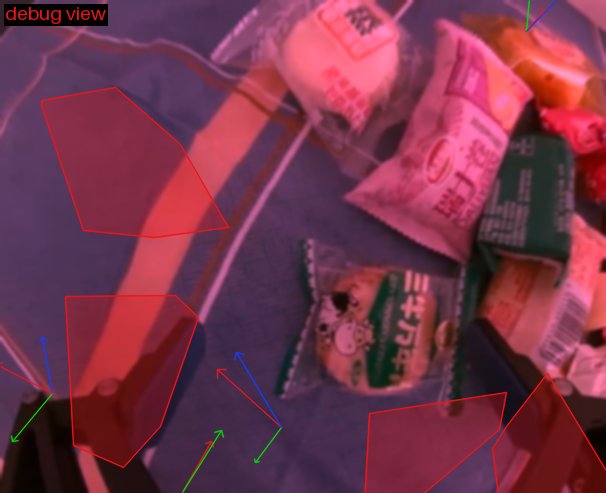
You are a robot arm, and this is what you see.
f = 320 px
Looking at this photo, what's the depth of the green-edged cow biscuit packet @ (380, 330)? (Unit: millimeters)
111 mm.
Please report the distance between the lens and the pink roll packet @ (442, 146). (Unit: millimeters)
104 mm.
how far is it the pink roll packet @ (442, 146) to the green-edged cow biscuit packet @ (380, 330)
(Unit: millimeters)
73 mm.
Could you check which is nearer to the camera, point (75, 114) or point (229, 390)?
Point (229, 390).
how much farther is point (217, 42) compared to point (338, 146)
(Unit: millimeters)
23 mm.
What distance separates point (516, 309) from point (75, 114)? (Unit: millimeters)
260 mm.
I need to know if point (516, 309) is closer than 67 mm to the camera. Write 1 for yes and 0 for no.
0
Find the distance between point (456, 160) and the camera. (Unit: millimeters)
105 mm.
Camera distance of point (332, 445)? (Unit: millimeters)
118 mm.
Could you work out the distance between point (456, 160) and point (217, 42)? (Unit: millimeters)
152 mm.
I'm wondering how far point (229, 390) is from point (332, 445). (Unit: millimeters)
50 mm.
